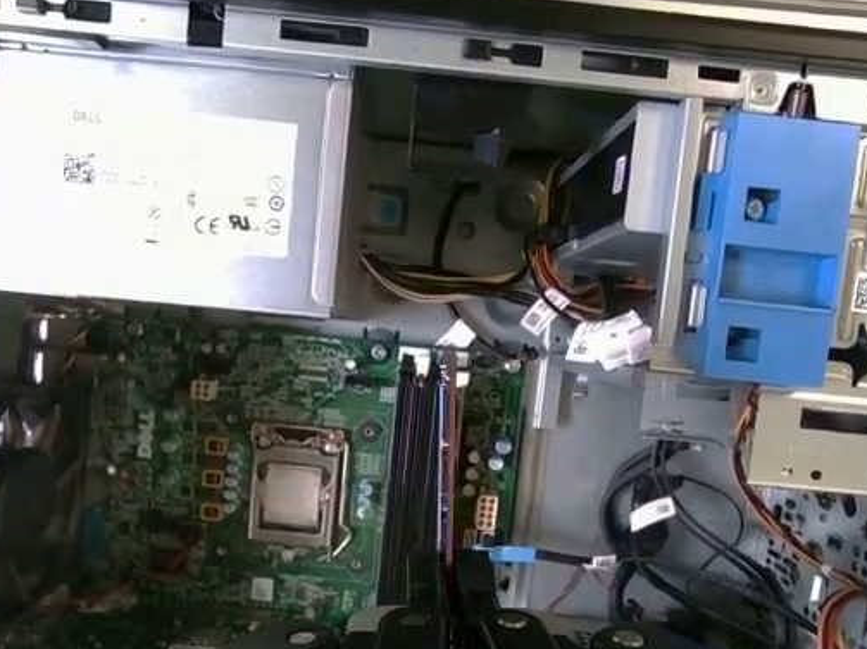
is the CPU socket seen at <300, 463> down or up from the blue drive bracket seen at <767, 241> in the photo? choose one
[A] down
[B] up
A
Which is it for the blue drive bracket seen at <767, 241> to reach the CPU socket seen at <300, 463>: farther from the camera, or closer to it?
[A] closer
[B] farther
B
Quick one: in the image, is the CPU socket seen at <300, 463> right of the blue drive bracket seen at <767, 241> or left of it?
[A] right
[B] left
B
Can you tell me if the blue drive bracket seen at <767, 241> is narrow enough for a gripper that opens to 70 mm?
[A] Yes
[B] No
A
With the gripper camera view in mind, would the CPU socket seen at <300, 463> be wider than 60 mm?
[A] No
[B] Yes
A
